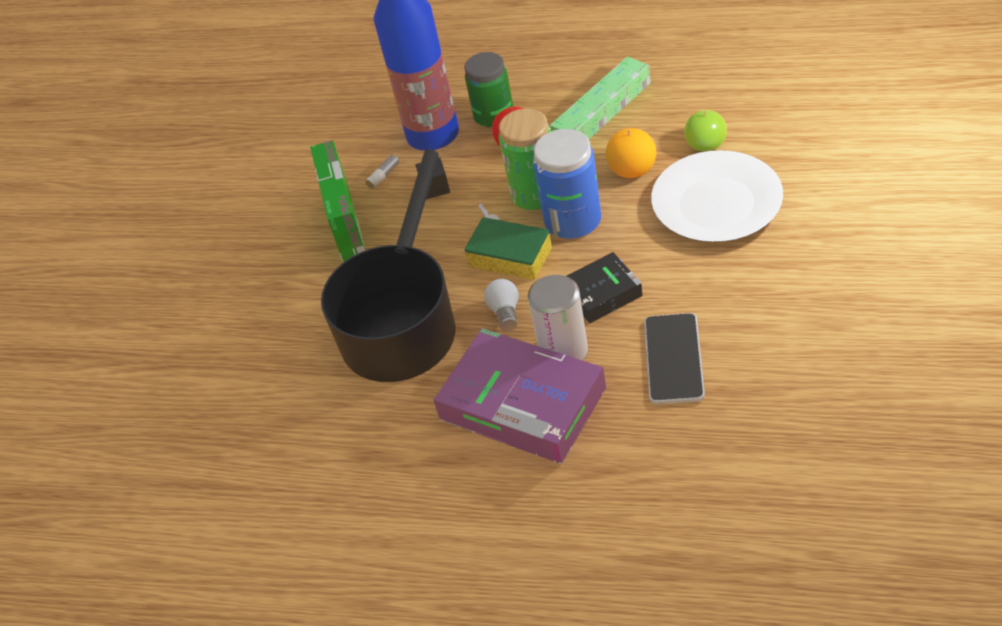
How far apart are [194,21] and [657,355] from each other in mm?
1208

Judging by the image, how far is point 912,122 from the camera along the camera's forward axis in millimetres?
1867

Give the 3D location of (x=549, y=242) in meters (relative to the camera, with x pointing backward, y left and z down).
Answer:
(-1.795, -0.071, -0.102)

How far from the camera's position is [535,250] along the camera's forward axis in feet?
5.769

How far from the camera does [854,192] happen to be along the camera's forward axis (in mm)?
1790

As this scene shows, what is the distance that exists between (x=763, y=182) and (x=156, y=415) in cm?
92.3

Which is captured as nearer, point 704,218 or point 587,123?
point 704,218

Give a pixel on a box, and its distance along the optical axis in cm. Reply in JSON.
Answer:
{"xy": [520, 394], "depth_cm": 158.4}

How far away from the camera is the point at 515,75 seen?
2085mm

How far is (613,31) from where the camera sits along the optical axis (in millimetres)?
2123

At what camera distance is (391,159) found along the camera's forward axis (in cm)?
196.5

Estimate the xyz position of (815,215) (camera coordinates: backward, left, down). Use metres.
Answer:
(-1.772, -0.447, -0.139)

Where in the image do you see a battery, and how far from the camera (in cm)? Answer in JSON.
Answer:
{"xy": [382, 171], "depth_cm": 195.1}

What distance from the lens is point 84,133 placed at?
2.161 m

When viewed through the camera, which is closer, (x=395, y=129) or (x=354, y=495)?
(x=354, y=495)

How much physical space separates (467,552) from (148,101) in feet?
3.681

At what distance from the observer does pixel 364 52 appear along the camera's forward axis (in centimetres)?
219.1

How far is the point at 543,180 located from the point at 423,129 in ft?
0.998
